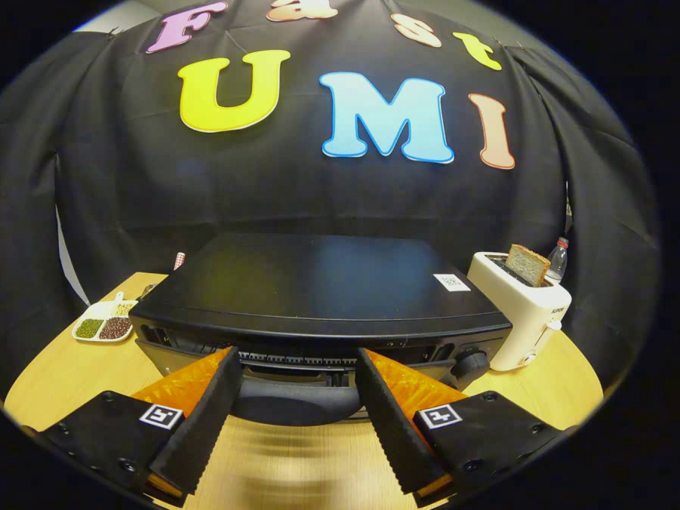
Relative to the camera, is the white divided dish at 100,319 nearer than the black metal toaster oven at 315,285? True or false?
False.
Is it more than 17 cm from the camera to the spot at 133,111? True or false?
True.
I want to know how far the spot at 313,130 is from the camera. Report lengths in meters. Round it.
The spot at 313,130 sits about 0.53 m away.
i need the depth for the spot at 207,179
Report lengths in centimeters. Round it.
Looks like 53 cm.
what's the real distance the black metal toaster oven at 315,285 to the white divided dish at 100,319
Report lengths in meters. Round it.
They're about 0.46 m apart.
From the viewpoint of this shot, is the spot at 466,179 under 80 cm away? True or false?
True.
